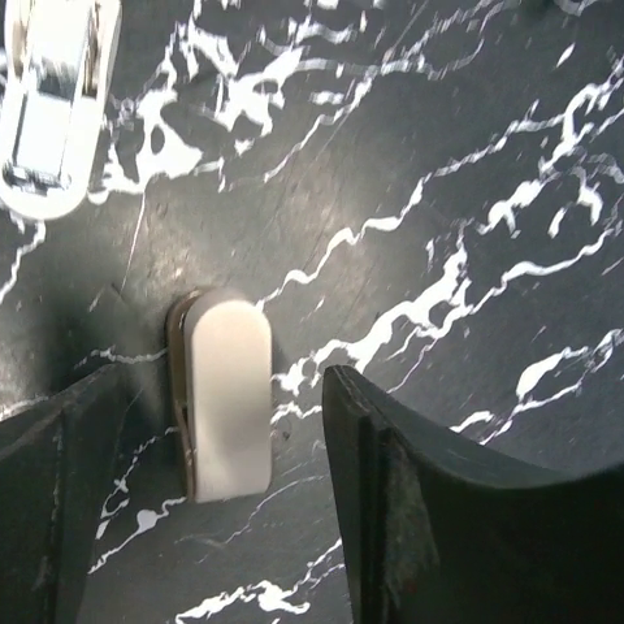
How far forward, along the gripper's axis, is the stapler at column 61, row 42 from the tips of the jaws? 6 centimetres
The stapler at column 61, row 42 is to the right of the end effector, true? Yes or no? no
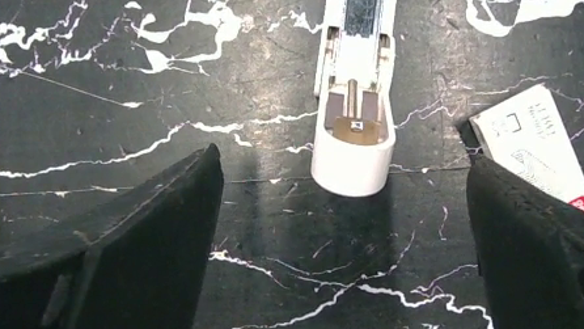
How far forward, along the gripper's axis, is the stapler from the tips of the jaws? 5 centimetres
